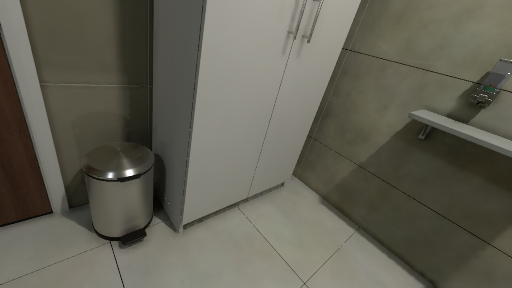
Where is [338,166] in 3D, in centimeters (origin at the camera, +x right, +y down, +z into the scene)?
(55.2, 15.1, 141.5)

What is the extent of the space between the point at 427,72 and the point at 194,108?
1.088 metres

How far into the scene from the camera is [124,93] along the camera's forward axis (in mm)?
916

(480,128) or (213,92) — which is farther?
(480,128)

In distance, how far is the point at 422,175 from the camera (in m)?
1.084

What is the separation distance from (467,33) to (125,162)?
149.9 centimetres

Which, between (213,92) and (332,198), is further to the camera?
(332,198)

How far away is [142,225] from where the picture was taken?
3.199 ft

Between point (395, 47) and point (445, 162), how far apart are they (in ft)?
2.027

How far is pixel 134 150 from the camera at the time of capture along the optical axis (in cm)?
88.4

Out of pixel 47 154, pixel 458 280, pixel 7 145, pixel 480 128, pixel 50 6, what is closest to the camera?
pixel 50 6

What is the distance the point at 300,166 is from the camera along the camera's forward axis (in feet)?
5.406

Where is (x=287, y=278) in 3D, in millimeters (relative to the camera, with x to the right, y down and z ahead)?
(144, 615, 967)

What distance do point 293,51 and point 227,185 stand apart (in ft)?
2.249

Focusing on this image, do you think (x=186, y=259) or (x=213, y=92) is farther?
(x=186, y=259)

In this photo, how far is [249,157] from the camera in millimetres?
1055

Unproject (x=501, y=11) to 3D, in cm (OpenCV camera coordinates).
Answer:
(95.1, -51.3, 81.8)

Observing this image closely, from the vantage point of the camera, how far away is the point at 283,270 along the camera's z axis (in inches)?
39.19

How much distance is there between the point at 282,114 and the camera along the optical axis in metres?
1.054

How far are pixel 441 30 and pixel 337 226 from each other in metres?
1.144

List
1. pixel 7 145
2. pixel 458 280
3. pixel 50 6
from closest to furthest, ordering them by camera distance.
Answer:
pixel 50 6
pixel 7 145
pixel 458 280

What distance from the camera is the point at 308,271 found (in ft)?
3.350

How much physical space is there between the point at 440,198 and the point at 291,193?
0.810 m
